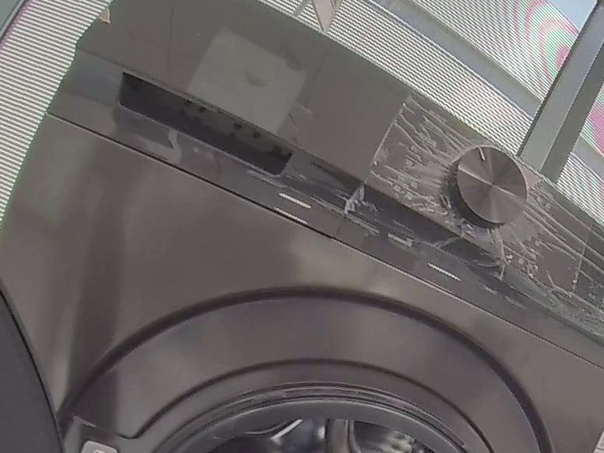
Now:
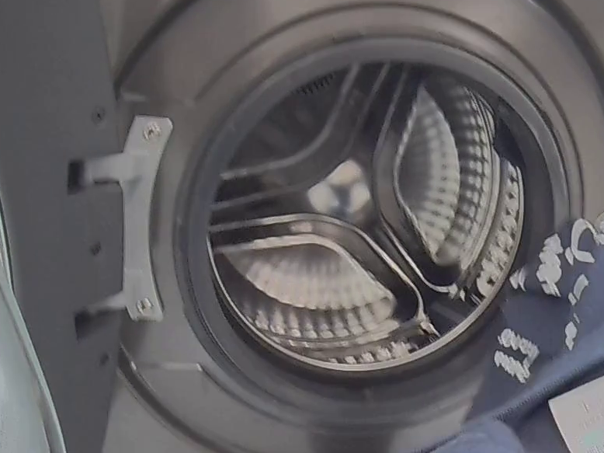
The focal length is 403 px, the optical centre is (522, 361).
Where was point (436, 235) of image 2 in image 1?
out of view
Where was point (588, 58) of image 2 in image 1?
[514, 392]
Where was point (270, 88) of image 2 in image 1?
[202, 441]
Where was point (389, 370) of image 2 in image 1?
out of view
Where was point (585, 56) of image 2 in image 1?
[511, 391]
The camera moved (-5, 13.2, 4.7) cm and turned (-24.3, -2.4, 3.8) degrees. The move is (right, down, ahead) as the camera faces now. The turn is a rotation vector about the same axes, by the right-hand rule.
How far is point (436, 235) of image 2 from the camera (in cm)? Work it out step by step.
Same point in image 1: out of view, so can't triangulate
Depth by eye: about 62.5 cm
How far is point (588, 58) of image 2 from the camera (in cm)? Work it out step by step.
Same point in image 1: (514, 392)
Lens distortion: too large to triangulate
Depth by eye: about 28.3 cm
